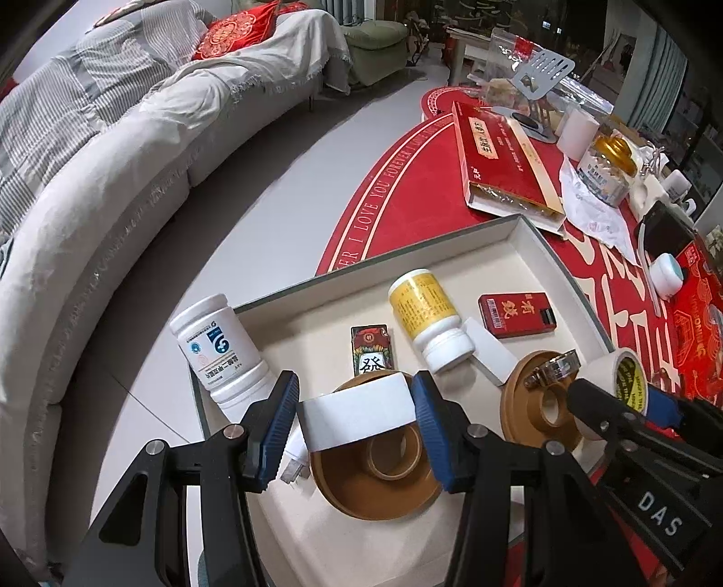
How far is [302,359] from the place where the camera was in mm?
182

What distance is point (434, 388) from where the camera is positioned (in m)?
0.101

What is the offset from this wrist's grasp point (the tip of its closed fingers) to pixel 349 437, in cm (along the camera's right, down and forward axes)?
(-0.2, 1.8, -2.5)

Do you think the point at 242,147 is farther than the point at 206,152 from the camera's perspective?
Yes

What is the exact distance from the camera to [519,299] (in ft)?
0.628

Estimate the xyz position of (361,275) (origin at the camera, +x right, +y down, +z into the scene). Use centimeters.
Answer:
(0.4, -2.3, 18.8)

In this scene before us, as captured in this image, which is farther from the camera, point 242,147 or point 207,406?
point 242,147

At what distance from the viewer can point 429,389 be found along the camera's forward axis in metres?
0.100

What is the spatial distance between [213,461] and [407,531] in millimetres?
138

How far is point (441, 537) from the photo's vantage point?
0.126 metres

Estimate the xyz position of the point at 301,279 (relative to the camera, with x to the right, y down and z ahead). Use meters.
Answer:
(-0.142, -0.078, 0.727)

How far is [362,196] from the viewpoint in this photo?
0.851 feet

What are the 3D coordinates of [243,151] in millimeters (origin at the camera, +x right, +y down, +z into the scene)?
(-486, -682, 1002)

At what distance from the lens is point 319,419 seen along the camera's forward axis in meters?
0.108

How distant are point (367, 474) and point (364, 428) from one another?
0.129ft

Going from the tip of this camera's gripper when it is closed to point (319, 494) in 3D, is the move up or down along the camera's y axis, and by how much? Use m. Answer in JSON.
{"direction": "down", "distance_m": 0.077}

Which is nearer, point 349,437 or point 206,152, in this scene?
point 349,437

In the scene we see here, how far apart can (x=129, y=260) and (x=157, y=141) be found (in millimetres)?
323

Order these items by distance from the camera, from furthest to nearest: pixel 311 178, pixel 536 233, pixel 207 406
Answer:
pixel 311 178 > pixel 536 233 > pixel 207 406

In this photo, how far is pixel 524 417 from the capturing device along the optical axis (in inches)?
5.99

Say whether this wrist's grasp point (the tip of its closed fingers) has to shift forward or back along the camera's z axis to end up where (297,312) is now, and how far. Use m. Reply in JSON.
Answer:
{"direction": "forward", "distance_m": 0.061}

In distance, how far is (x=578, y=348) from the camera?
184 millimetres

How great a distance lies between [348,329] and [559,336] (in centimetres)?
17.9

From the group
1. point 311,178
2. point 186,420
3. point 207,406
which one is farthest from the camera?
point 311,178

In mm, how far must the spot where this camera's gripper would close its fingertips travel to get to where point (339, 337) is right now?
62

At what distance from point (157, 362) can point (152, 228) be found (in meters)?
0.372
